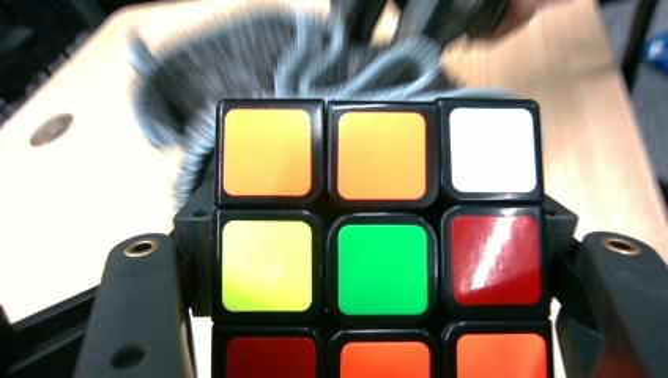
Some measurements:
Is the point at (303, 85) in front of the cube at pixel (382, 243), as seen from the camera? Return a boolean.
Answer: False
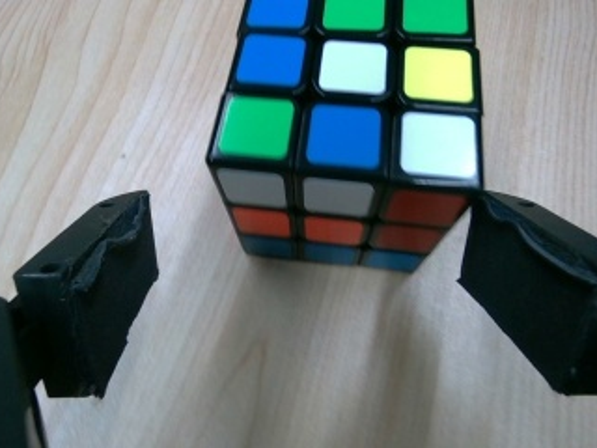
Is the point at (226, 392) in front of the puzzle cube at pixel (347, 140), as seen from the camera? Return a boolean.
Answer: False
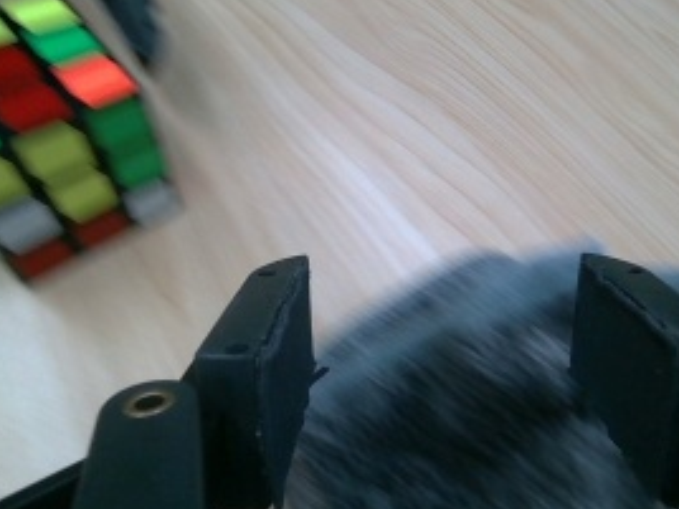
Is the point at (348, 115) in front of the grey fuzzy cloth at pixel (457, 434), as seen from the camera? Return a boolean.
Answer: False
